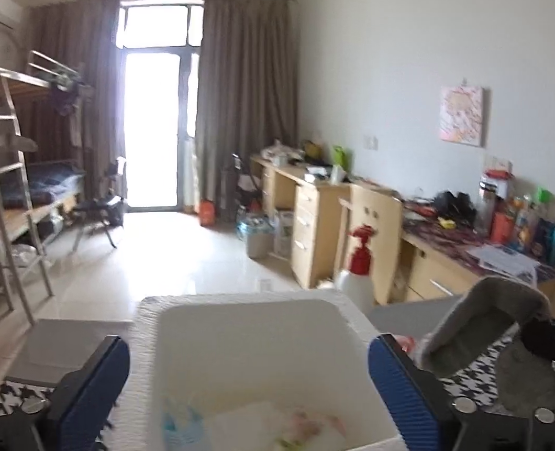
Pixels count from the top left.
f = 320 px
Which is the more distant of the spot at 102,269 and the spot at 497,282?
spot at 102,269
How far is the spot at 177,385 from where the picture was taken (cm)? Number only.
22
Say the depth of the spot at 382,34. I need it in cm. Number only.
196
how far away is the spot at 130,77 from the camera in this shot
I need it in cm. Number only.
322
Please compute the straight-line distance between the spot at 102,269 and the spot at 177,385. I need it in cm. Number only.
234
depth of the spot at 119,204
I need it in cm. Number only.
297
